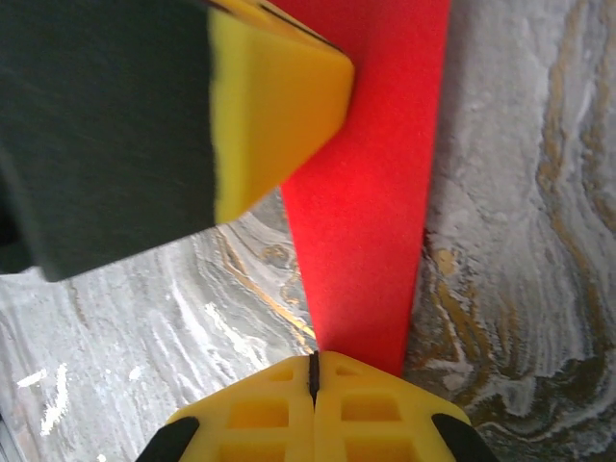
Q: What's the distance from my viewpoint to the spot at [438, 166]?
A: ~3.0 inches
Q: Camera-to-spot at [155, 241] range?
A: ~2.6 inches
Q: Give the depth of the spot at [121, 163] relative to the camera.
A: ~2.2 inches
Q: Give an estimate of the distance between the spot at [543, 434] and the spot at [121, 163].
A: ~3.5 inches
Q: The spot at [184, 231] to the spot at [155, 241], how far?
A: ~0.2 inches
